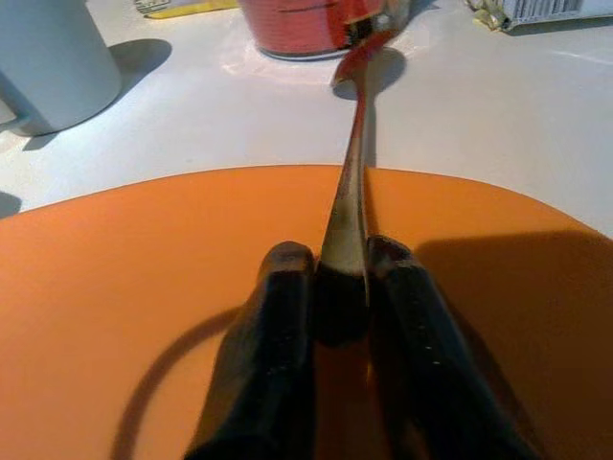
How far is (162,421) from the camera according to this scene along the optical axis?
8.8 centimetres

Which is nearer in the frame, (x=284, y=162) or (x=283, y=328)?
(x=283, y=328)

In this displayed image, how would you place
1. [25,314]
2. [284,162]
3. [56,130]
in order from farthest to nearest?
[56,130] → [284,162] → [25,314]

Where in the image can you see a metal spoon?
(352, 144)

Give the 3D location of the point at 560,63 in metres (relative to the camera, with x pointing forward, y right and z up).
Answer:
(0.172, 0.113, 0.073)

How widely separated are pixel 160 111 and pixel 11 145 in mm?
84

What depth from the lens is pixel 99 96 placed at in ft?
0.72

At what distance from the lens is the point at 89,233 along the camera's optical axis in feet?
0.42

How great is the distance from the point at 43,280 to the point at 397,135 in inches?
5.29

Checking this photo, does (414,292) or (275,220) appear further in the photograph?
(275,220)

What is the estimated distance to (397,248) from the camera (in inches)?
3.80

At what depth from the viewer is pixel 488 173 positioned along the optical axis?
132mm

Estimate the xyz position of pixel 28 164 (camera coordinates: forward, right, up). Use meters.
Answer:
(0.194, -0.140, 0.031)

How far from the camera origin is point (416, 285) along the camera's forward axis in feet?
0.25

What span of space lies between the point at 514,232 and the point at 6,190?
0.21 meters

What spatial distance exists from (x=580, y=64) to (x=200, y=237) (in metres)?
0.18

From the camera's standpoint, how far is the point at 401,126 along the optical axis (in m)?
0.16

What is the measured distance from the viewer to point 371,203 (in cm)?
11.5
